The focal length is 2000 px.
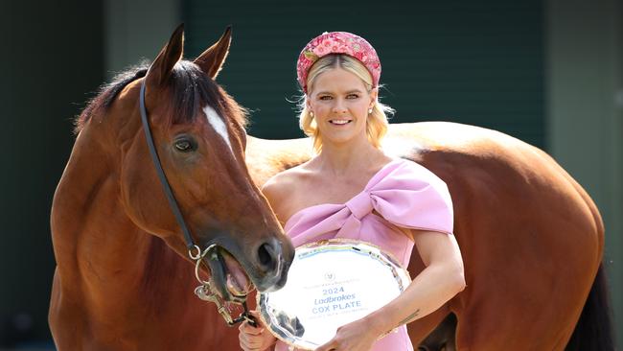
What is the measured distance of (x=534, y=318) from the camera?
831 cm

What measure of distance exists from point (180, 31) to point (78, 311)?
50.2 inches

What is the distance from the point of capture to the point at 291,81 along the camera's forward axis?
15.1m

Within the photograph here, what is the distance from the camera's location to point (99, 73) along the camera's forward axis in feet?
59.7

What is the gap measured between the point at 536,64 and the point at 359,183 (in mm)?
9478

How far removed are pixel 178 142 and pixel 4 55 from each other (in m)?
10.7

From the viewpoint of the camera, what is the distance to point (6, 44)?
53.0 ft

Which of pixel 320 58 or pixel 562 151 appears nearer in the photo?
pixel 320 58

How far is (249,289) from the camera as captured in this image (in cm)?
550

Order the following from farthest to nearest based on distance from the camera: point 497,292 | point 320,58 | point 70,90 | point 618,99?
point 70,90, point 618,99, point 497,292, point 320,58

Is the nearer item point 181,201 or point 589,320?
point 181,201

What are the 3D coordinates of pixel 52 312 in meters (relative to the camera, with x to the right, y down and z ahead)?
(-0.89, 0.47, 6.86)

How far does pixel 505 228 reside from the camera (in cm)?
822

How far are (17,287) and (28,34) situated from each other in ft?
6.98

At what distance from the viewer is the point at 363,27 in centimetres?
1498

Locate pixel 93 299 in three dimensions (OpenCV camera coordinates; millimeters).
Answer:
(-709, 404, 6500)

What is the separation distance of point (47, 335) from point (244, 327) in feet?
39.4

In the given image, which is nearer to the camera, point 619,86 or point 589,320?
point 589,320

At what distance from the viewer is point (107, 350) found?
6.48 metres

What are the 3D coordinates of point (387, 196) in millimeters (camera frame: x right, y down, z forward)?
(206, 56, 5410)

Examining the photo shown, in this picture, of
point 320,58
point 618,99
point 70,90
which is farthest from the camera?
point 70,90

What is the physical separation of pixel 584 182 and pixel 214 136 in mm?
9324

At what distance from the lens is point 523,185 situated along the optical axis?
27.4ft
